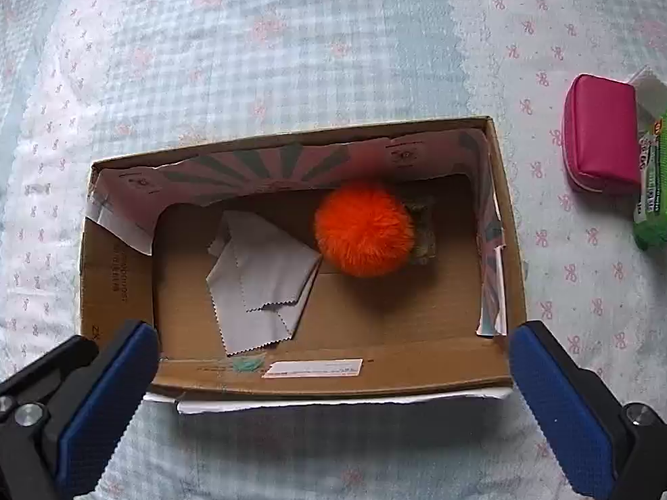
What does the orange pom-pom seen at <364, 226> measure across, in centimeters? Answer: 7.7cm
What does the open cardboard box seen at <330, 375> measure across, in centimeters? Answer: 17.7cm
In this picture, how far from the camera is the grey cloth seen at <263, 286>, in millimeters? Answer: 354mm
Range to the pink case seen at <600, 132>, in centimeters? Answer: 29.1cm
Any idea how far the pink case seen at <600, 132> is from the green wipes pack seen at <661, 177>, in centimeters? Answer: 6.6cm
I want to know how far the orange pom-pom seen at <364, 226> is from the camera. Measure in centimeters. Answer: 29.1cm
